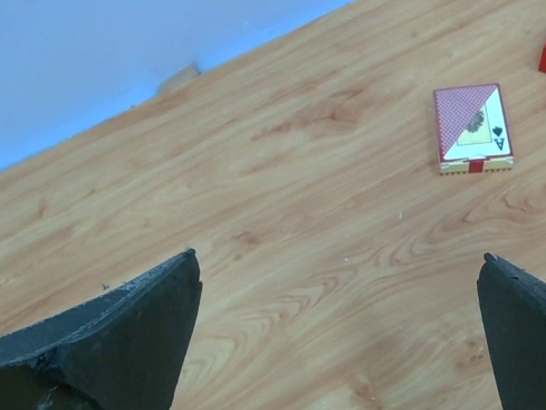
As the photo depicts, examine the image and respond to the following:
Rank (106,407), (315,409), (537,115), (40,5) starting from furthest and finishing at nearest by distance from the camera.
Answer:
(40,5) > (537,115) > (315,409) > (106,407)

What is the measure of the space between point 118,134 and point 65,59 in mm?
95

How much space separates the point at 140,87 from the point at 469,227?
420 mm

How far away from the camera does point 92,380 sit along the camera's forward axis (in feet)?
0.293

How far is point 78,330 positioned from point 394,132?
42.9 cm

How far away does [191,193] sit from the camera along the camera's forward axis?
51.6 cm

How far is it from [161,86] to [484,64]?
0.379 meters

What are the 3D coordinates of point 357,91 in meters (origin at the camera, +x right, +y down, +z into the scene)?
(0.093, -0.124, 0.520)

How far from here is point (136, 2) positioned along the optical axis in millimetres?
529

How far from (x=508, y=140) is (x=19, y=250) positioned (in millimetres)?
506

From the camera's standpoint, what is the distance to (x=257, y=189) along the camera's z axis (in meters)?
0.495

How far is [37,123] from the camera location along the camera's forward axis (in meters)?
0.605

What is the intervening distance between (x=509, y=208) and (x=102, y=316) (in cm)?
38.8

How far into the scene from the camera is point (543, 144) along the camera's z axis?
0.422m

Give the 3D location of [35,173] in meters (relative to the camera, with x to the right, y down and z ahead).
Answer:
(-0.271, -0.036, 0.599)

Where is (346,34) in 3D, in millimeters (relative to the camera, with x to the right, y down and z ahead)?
(88, -204, 569)

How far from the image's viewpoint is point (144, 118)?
0.595 m

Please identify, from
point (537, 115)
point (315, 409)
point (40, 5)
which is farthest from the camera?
point (40, 5)

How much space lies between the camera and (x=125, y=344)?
10.2 cm

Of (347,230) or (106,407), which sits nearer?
(106,407)

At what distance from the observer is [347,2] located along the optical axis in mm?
599

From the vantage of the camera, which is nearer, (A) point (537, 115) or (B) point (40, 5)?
(A) point (537, 115)

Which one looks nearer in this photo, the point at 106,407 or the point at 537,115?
the point at 106,407
